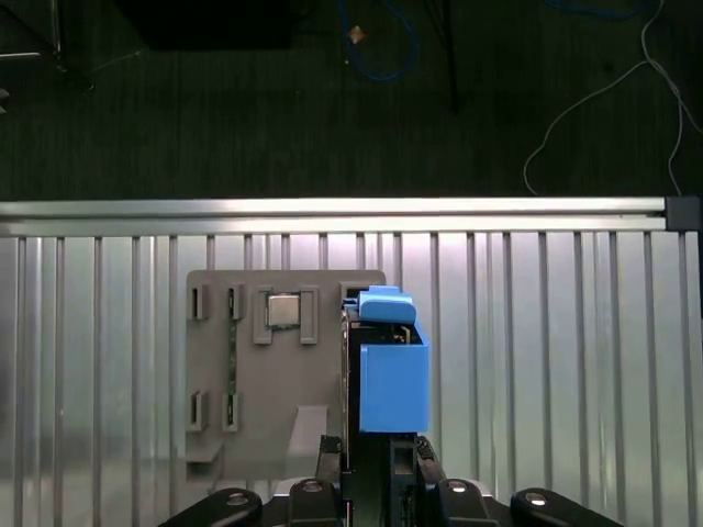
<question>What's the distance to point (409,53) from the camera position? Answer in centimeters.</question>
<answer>131</answer>
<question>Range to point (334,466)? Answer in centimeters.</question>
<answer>13</answer>
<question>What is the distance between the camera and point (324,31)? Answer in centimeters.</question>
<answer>130</answer>
